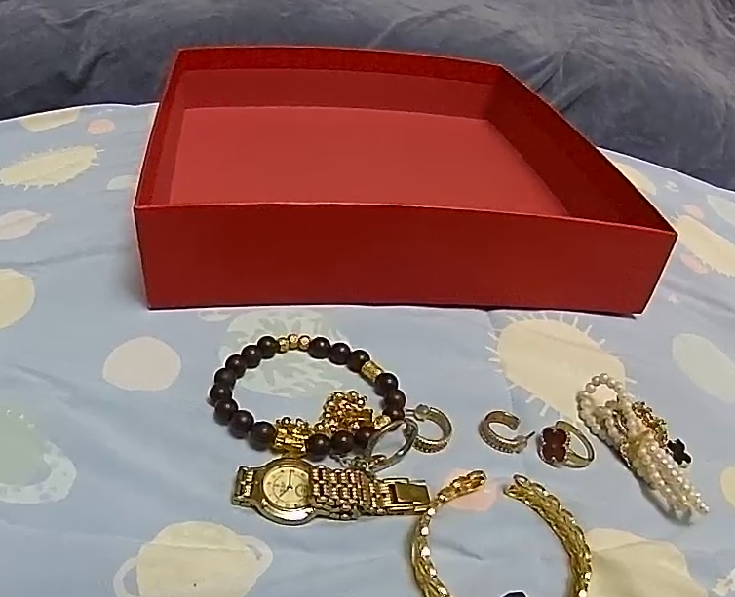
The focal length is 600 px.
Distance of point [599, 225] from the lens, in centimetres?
25.1
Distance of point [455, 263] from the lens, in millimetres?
253
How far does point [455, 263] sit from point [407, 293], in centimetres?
2.5
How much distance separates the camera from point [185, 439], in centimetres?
18.9
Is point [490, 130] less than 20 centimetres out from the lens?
nope
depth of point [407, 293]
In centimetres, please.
26.0
